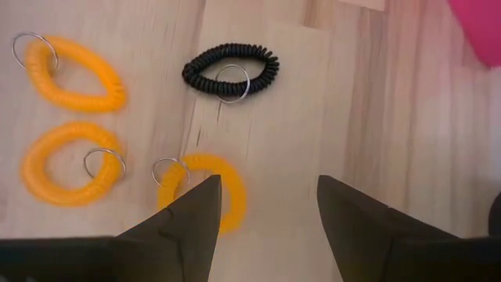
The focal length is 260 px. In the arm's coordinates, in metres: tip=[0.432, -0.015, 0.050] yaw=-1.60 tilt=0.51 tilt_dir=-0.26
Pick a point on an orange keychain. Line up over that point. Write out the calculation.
Orange keychain: at (233, 191)
Going straight down, the gripper lands at: (252, 183)
Gap right in the picture ≈ -0.012 m
Gap up in the picture ≈ -0.005 m
Picture right, in the arm's axes = (cos(yaw), sin(yaw)) = (cos(-1.60), sin(-1.60)) = (-0.029, -1.000)
Picture up, in the arm's axes = (-sin(yaw), cos(yaw)) = (1.000, -0.029)
Move = gap right * picture right + gap up * picture up = -0.012 * (-0.029, -1.000) + (-0.005) * (1.000, -0.029) = (-0.005, 0.012) m
New position = tip + move = (0.432, -0.015) + (-0.005, 0.012) = (0.427, -0.003) m
Length of the move = sqrt((-0.005)^2 + 0.012^2) = 0.013 m
Lined up before moving (within 0.02 m)? 0.013 < 0.02, so yes
